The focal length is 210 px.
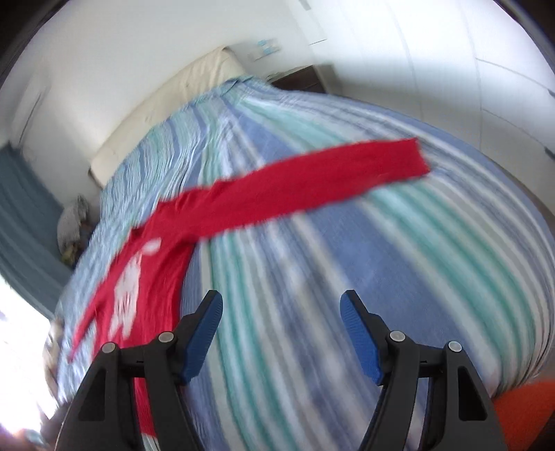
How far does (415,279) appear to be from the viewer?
5.15 inches

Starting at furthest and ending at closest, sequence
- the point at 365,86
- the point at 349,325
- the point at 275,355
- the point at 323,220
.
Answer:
the point at 365,86, the point at 323,220, the point at 275,355, the point at 349,325

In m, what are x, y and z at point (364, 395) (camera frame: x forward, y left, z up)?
(0.100, -0.054, -0.102)

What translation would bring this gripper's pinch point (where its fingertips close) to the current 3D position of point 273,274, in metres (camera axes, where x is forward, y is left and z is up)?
(0.070, 0.007, 0.000)

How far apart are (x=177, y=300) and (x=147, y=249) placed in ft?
0.650

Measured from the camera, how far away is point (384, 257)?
0.155 m

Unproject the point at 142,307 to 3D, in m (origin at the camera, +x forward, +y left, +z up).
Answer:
(0.269, 0.214, -0.111)

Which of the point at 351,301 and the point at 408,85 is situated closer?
the point at 351,301

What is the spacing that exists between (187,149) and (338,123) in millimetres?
879

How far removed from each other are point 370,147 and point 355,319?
21.9cm

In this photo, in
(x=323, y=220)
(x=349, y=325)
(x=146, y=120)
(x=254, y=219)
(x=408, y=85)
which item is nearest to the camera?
(x=349, y=325)

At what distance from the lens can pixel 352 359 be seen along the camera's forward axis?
121mm

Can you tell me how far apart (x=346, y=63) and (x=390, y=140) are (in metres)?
1.325

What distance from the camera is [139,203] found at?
76.2 centimetres

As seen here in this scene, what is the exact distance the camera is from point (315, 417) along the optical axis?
0.103 meters

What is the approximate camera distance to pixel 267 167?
313 mm

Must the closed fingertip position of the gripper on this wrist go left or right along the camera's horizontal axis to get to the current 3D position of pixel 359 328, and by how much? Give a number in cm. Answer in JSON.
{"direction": "right", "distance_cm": 3.4}

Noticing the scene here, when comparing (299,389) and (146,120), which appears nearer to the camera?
(299,389)

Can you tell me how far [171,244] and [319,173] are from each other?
0.835 feet

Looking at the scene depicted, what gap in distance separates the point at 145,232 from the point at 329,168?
43.5 cm

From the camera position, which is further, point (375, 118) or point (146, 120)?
point (146, 120)

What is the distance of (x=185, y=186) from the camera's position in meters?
0.474

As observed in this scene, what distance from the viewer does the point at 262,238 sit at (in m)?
0.237

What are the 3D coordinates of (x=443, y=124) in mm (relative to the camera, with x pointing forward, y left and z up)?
(637, -726, 494)

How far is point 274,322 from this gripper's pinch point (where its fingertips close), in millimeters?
53

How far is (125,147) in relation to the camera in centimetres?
126.7

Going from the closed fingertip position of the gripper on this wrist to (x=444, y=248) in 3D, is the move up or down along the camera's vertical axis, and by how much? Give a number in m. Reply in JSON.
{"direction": "up", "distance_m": 0.027}
